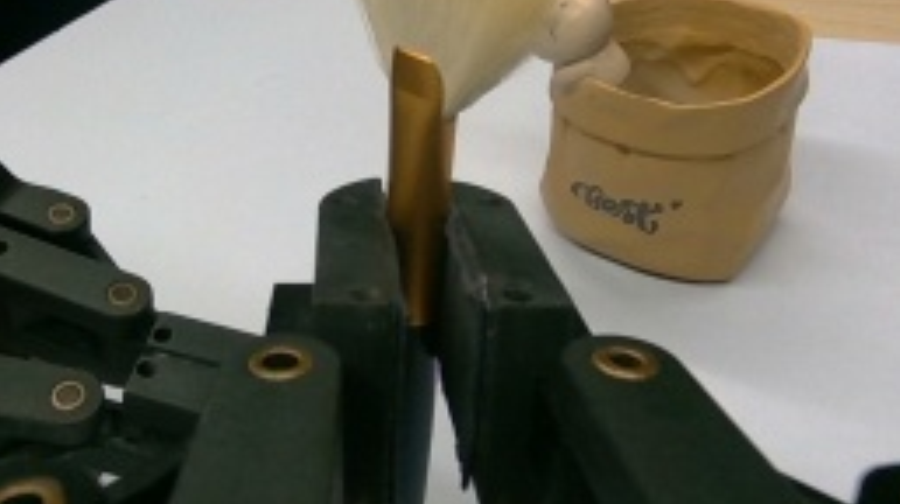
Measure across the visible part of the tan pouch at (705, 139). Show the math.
Physical span ~ 7.2 cm
Endpoints: (554, 113), (789, 154)
Span in pixels = sqrt((789 - 554)**2 + (154 - 113)**2) = 239 px
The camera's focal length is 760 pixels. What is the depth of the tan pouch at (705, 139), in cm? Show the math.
Distance = focal length * physical span / span in pixels = 760 * 7.2 / 239 = 22.9 cm
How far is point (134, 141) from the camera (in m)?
0.433
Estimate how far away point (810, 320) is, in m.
0.243
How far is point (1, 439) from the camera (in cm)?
10.8
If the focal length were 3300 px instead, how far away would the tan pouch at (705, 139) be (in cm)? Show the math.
Distance = focal length * physical span / span in pixels = 3300 * 7.2 / 239 = 99.4 cm
